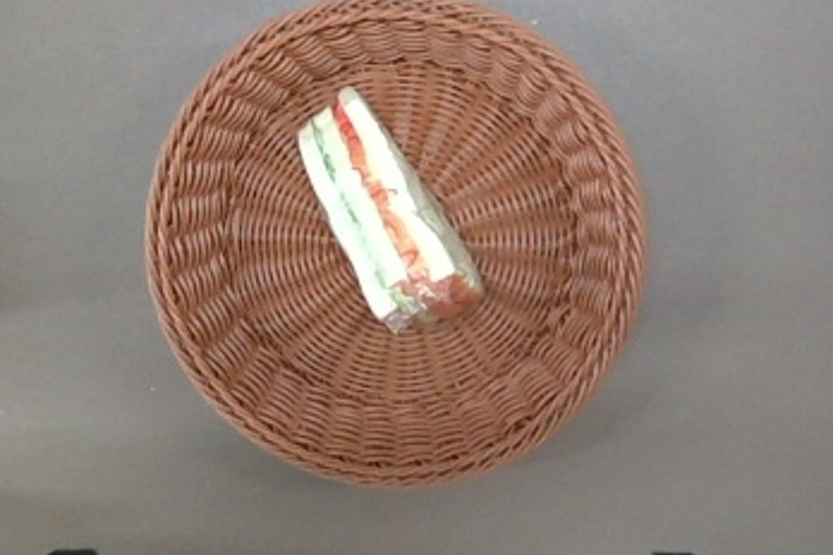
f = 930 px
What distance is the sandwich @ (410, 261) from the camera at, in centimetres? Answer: 47.9 centimetres.
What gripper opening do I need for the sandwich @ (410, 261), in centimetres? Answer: 5.4 centimetres.
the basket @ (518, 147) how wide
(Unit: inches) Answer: 11.3 inches.
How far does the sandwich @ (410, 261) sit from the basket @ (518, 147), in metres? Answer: 0.132 metres.
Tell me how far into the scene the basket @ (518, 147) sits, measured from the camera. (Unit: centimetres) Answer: 57.2 centimetres.
